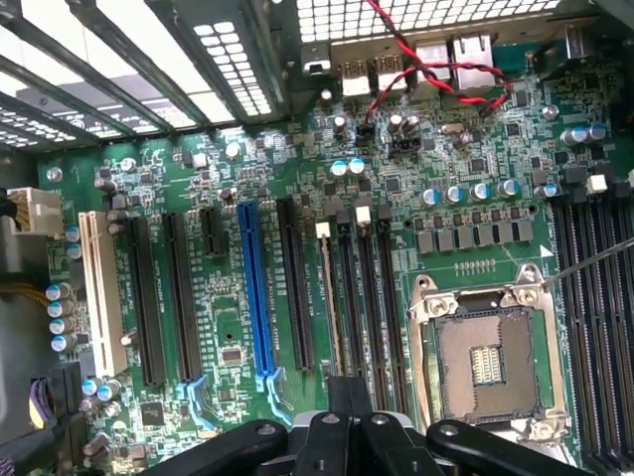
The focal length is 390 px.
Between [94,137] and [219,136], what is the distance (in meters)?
0.064

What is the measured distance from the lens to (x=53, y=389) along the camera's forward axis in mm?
191

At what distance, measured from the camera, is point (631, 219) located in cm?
20.4

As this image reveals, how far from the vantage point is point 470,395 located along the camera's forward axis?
20.5 centimetres

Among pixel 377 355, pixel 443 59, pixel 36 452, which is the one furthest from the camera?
pixel 377 355

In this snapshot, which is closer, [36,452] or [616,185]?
[36,452]

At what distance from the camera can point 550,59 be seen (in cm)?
19.7

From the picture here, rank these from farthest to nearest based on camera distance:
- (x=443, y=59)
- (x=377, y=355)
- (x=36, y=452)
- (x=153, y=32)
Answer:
(x=377, y=355) → (x=443, y=59) → (x=36, y=452) → (x=153, y=32)

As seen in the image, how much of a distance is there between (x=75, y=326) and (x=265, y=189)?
129 millimetres

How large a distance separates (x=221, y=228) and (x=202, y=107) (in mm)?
61

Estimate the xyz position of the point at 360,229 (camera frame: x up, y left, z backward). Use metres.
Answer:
(0.004, -0.022, -0.199)

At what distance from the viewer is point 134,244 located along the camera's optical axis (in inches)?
8.02

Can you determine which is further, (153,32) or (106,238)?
(106,238)

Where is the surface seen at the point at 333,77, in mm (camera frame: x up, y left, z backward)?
(84, -9, -204)

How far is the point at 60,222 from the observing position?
0.211 metres

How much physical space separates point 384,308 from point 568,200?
0.106 m

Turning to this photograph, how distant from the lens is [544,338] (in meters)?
0.206

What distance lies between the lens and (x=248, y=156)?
8.39 inches

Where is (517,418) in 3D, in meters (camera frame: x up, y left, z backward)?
(-0.095, -0.106, -0.203)

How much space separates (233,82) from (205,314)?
0.394 ft

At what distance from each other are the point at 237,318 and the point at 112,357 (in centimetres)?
6.5

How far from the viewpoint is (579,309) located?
0.201m

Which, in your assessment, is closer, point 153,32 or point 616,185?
point 153,32
